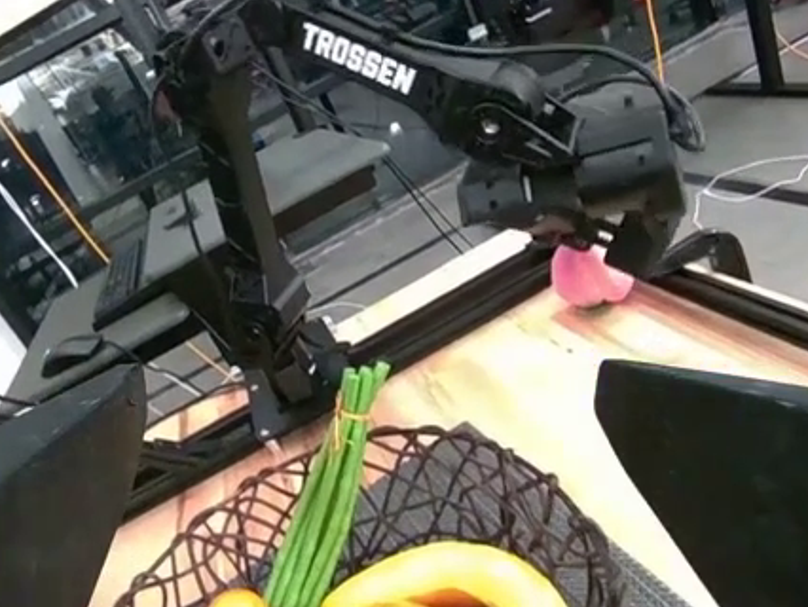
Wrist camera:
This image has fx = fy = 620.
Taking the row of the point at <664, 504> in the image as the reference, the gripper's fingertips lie above it.
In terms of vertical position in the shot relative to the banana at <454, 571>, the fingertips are further up.
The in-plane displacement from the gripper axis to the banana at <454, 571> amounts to 7 cm to the right and 23 cm down.
